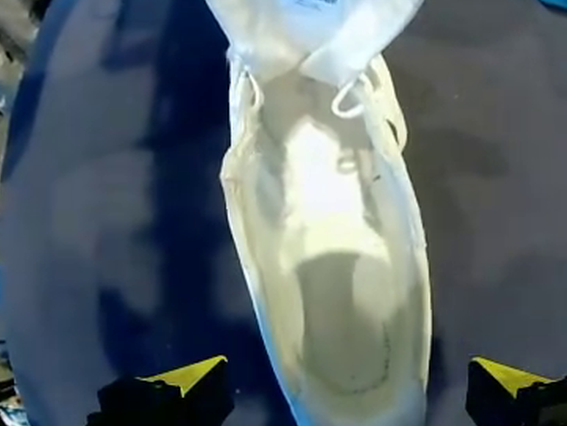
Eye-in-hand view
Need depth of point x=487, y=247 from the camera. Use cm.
Approximately 19.5 cm.
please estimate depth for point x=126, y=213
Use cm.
About 24.9 cm from the camera.
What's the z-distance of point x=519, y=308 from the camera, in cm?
Around 18.3 cm.
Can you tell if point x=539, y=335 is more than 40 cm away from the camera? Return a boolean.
false
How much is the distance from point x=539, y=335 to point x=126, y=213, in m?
Roughly 0.334 m.
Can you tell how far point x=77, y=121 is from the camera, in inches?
About 11.0 in from the camera.
